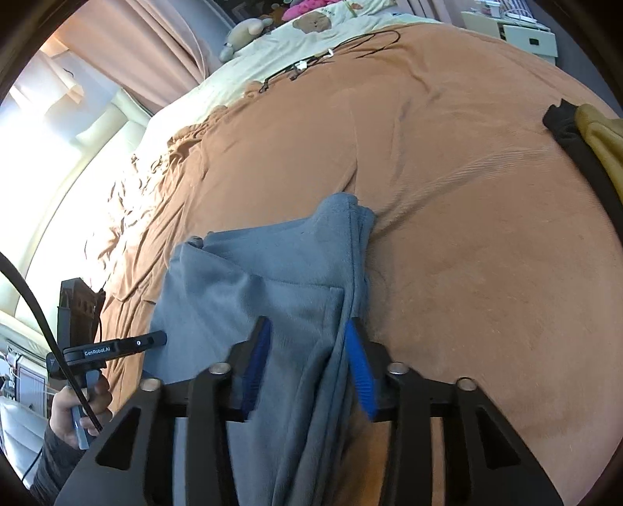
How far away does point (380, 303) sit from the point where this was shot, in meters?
0.161 m
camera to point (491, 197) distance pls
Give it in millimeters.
150 mm
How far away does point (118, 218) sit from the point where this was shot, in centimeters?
71.3 cm
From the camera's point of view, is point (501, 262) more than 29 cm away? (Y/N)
N
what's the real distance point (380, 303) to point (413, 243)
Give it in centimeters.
4.9 cm
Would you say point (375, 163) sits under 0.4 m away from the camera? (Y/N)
Y
